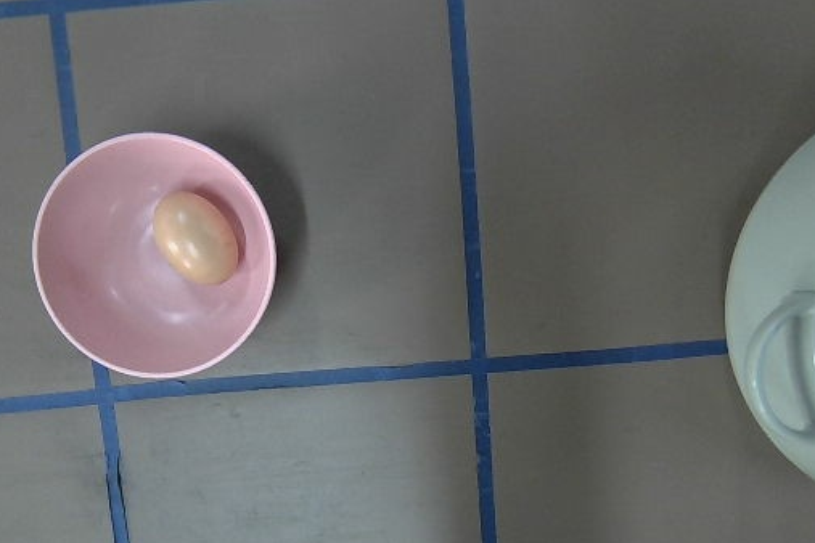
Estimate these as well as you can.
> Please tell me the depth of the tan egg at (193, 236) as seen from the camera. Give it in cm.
42.9 centimetres
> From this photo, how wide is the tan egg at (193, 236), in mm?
41 millimetres
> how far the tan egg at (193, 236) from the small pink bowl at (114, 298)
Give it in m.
0.069 metres
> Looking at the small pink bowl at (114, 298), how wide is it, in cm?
13.5 centimetres
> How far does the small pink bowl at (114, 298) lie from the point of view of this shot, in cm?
45.5 centimetres
